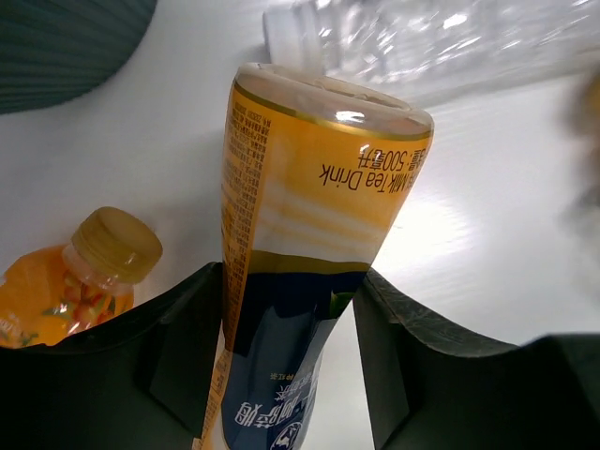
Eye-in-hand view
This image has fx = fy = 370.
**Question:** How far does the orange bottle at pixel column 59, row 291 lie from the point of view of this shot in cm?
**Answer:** 16.7cm from the camera.

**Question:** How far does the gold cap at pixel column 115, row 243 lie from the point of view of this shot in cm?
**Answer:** 17.3cm from the camera.

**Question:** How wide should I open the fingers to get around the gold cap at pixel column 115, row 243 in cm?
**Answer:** It measures about 3.9cm.

